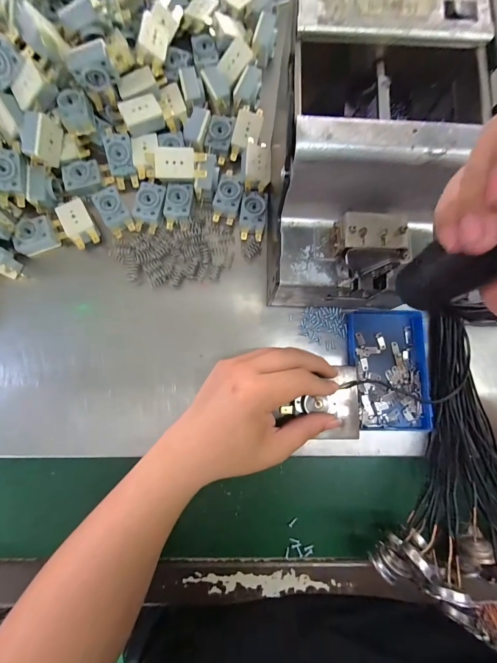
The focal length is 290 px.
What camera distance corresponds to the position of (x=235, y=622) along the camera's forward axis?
26.6 centimetres

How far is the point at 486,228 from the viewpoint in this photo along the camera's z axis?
107 mm

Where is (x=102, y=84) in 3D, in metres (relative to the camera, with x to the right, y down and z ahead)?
(-0.139, -0.236, 0.278)

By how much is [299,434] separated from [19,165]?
356 mm

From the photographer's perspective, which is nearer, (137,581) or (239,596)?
(137,581)

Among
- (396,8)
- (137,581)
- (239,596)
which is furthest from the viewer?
(239,596)

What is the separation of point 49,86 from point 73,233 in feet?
0.44

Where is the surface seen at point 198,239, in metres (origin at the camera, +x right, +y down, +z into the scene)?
(-0.051, -0.093, 0.294)

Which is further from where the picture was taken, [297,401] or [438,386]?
[438,386]

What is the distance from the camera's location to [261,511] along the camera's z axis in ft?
1.09

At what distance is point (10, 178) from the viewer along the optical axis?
0.27 m

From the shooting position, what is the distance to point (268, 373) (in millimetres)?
214

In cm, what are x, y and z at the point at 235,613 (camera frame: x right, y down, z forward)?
(-1.2, 26.3, 27.0)

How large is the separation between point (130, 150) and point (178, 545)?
15.99 inches

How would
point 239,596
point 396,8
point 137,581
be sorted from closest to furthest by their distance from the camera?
point 396,8 → point 137,581 → point 239,596

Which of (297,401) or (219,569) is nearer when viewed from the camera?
(297,401)

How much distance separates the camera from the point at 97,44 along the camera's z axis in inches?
10.26

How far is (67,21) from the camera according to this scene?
270 millimetres

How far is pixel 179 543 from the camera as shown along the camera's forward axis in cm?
29.9

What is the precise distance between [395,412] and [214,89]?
375 millimetres

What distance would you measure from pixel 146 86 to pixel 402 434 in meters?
0.44

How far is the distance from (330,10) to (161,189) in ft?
0.62

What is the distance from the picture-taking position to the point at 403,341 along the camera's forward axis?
0.29 m
